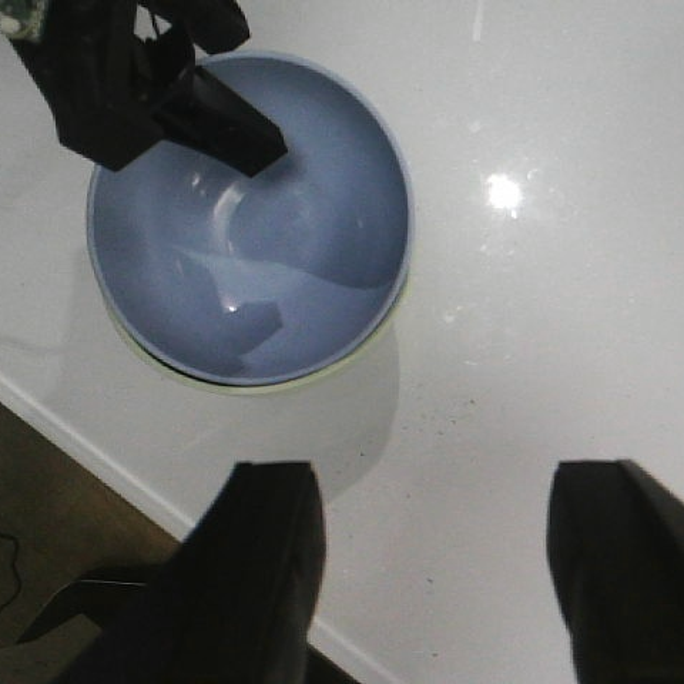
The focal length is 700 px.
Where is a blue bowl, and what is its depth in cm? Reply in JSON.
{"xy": [244, 281], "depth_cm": 34.3}
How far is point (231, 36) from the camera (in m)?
0.30
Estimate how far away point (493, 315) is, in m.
0.35
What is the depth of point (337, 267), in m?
0.34
